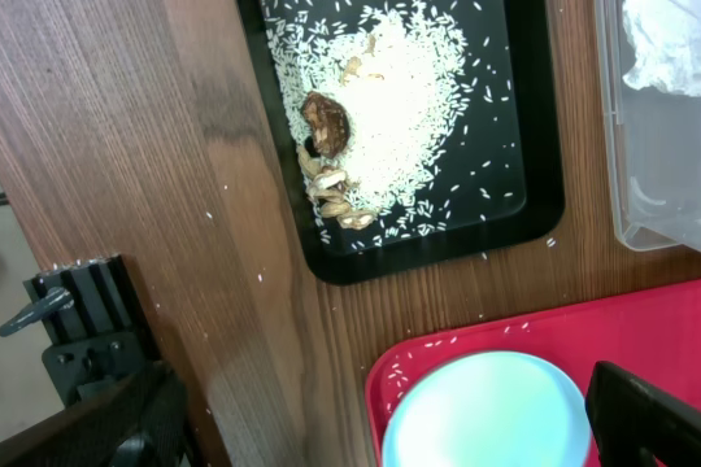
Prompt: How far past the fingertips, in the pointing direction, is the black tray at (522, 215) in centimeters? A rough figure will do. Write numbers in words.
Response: Twenty-four centimetres.

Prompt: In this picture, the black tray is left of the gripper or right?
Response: Right.

